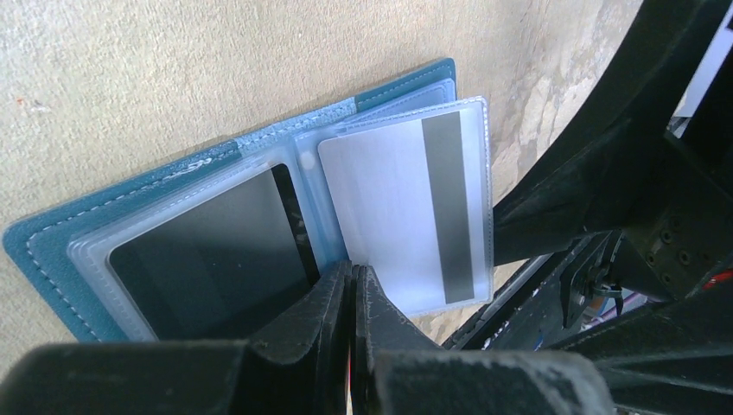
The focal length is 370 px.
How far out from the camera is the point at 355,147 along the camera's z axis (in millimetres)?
123

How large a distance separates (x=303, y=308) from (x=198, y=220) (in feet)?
0.135

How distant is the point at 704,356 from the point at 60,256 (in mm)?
177

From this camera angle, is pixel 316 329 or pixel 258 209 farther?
pixel 258 209

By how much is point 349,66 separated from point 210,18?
49 millimetres

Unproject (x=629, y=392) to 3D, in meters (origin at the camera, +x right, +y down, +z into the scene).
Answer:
(0.082, 0.058, 0.117)

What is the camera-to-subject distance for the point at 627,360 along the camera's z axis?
111mm

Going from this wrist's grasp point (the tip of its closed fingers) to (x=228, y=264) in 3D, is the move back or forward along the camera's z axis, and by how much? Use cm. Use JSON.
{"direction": "back", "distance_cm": 3.3}

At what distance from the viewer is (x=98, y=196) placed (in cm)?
9.2

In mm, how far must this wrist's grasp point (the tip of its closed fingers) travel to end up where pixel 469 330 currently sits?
142

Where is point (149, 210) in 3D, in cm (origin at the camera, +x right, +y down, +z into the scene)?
(-5.9, 0.0, 9.9)

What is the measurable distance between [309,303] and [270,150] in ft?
0.164

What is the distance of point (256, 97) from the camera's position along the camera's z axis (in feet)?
0.372

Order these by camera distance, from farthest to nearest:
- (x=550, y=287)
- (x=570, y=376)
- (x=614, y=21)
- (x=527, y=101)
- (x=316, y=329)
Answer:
(x=550, y=287), (x=614, y=21), (x=527, y=101), (x=316, y=329), (x=570, y=376)

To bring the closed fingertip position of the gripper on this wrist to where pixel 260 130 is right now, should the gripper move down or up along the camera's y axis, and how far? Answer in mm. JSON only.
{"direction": "up", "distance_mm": 49}

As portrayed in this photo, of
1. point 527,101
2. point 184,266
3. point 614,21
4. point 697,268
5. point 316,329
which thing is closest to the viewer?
point 316,329

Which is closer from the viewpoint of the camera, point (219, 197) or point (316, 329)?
point (316, 329)

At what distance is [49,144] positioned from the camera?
0.085 metres

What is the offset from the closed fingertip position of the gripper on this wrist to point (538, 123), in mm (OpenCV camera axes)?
(114, -79, 89)

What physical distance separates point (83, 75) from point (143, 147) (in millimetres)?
20

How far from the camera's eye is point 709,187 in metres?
0.120

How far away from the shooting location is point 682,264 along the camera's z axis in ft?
0.445

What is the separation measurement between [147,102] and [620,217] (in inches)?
6.78

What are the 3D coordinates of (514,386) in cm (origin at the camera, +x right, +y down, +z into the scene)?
(1.2, 1.5, 3.1)

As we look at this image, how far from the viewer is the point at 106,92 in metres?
0.089

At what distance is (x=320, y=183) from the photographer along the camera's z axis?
13.1 cm

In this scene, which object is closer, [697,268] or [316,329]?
[316,329]
